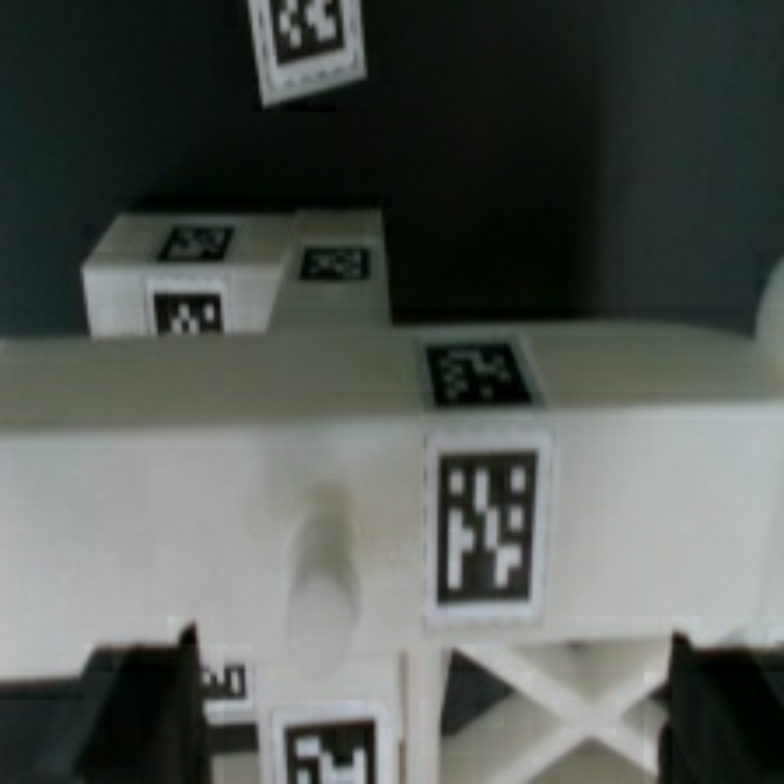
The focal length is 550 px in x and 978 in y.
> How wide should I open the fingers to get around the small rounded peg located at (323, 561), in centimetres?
approximately 1.1 centimetres
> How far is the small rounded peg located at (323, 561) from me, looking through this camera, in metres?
approximately 0.094 metres
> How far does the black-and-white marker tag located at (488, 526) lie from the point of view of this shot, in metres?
approximately 0.110 metres
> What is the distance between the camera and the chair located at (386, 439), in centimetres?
approximately 10.4 centimetres
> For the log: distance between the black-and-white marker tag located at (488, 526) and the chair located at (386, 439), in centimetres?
approximately 2.3 centimetres
